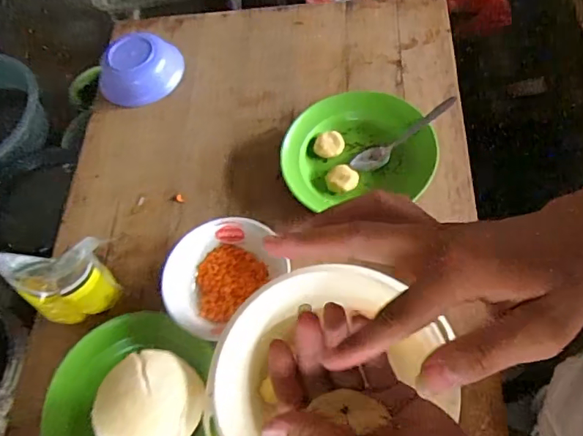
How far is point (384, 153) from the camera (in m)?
0.71
